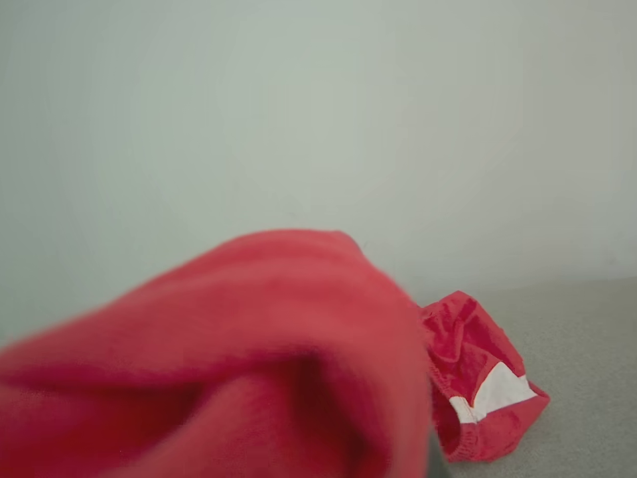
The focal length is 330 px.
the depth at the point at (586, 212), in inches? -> 29
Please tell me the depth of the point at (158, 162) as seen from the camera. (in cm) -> 63
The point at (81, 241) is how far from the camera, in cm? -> 67
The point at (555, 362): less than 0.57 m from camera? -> yes
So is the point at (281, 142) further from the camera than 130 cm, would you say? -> no
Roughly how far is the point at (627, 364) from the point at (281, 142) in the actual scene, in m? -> 0.62
